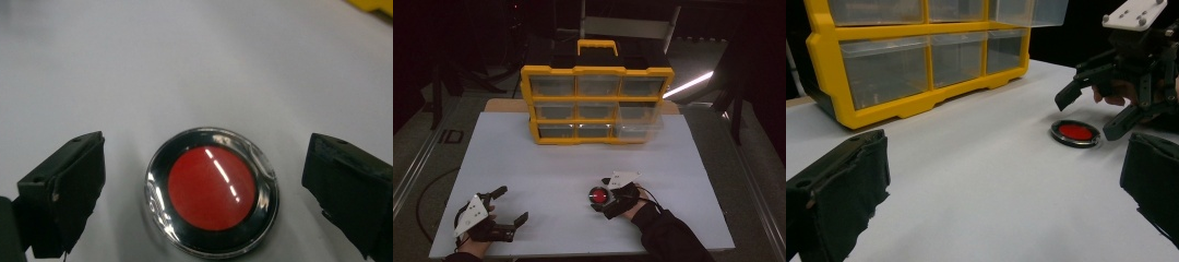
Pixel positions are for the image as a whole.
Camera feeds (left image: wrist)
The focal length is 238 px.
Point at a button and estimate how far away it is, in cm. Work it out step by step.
Location: (212, 190)
Opposite edges: (145, 193), (277, 193)
Span in pixels = 277 - 145 = 132 px
True span ≈ 6.0 cm
Depth = focal length × true span / span in pixels = 238 × 6.0 / 132 = 10.8 cm
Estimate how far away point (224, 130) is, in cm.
12.5
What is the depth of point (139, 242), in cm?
10.3
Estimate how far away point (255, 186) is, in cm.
10.9
